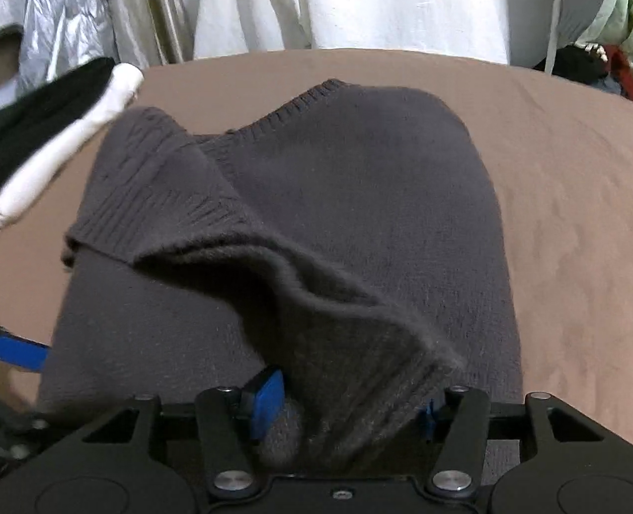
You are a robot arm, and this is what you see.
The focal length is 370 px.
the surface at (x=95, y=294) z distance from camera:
6.5 in
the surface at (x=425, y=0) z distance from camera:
26.0 in
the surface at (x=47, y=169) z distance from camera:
15.5 in
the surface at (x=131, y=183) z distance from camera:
7.9 in
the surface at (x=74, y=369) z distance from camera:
5.6 in
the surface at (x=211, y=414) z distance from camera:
3.1 in
